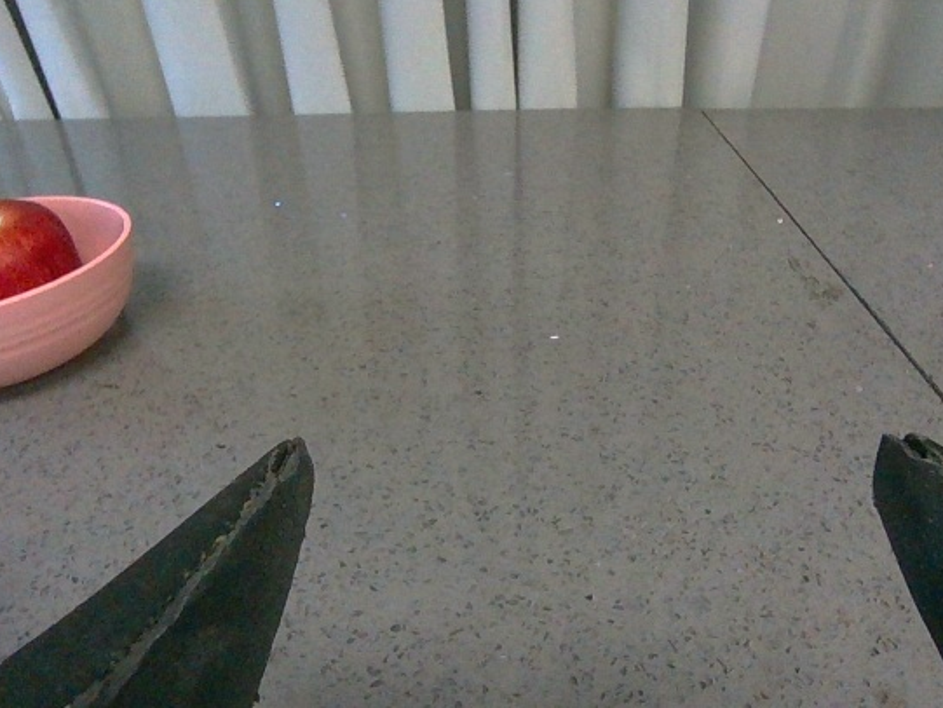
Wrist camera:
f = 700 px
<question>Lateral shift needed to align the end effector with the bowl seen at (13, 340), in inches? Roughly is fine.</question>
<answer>9 in left</answer>
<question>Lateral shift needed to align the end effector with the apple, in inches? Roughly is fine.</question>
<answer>10 in left</answer>
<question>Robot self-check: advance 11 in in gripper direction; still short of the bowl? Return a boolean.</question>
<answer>false</answer>
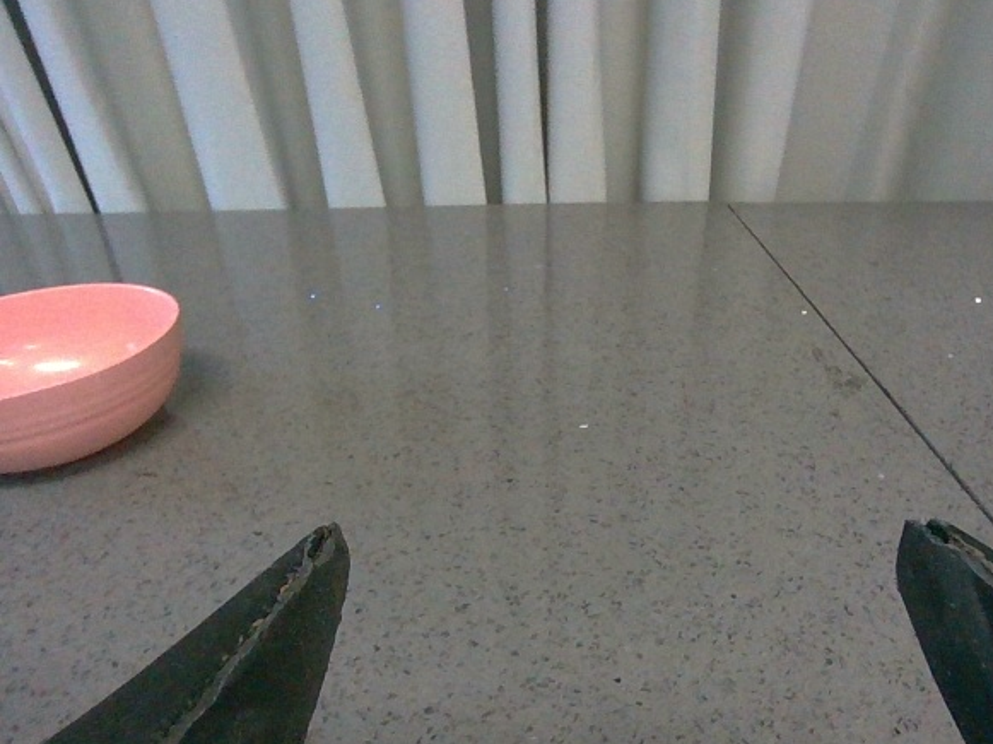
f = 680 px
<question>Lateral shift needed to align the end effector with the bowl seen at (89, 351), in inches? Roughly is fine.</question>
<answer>11 in left</answer>
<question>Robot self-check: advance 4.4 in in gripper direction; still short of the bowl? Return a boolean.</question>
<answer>true</answer>
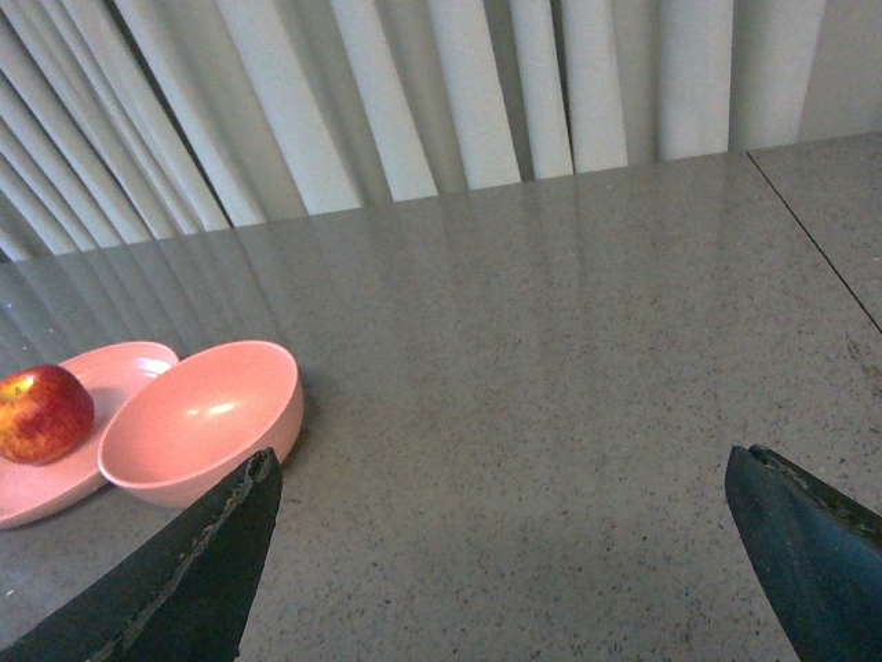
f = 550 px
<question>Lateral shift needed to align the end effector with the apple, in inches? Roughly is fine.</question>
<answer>12 in left</answer>
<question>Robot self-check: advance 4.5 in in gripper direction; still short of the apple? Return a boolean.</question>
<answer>true</answer>
